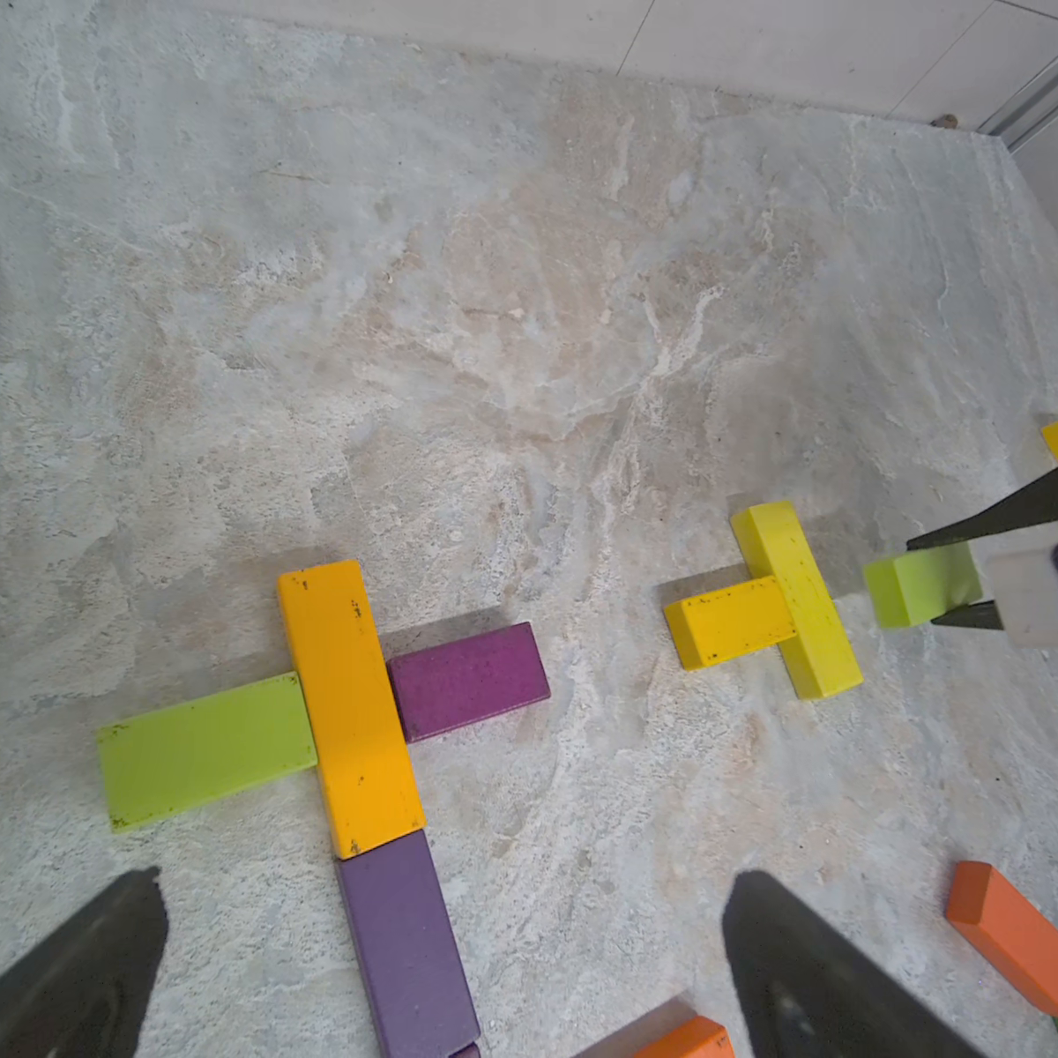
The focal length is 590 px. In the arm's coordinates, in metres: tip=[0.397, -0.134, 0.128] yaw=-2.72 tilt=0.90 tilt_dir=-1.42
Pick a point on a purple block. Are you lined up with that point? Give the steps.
Purple block: pixel (469, 682)
Where the gripper would land if lowered vertically: (343, 851)
Error right in the image ~ 0.041 m
Error up in the image ~ 0.051 m
Image right, in the arm's axes = (cos(yaw), sin(yaw)) = (cos(-2.72), sin(-2.72)) = (-0.912, -0.409)
Image up, in the arm's axes = (-sin(yaw), cos(yaw)) = (0.409, -0.912)
Move = error right * image right + error up * image up = 0.041 * (-0.912, -0.409) + 0.051 * (0.409, -0.912) = (-0.017, -0.063) m
Goal = tip + move = (0.397, -0.134) + (-0.017, -0.063) = (0.380, -0.197) m
Length of the move = sqrt((-0.017)**2 + (-0.063)**2) = 0.065 m
Lined up (within 0.02 m)? 0.065 >= 0.02, so no
